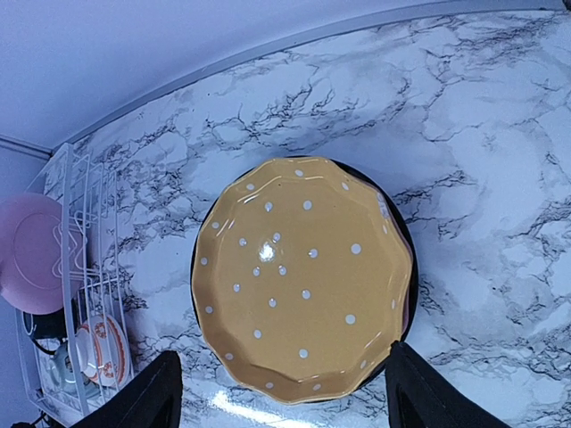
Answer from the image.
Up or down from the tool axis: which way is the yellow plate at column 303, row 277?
down
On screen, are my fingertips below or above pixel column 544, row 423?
above
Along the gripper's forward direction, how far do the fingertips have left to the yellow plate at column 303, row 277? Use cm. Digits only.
12.4
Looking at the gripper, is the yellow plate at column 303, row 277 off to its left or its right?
right
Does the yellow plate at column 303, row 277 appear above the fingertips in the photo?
yes
